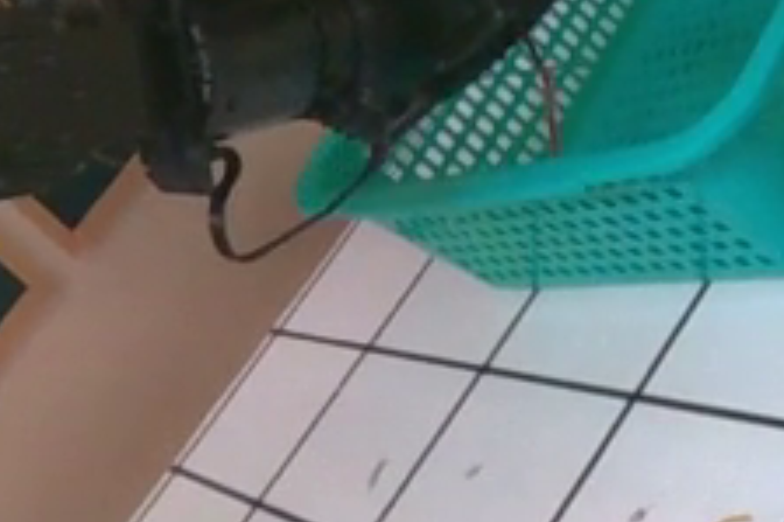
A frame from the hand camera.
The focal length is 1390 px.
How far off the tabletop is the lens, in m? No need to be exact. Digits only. 0.34
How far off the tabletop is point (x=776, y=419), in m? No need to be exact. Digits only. 0.00
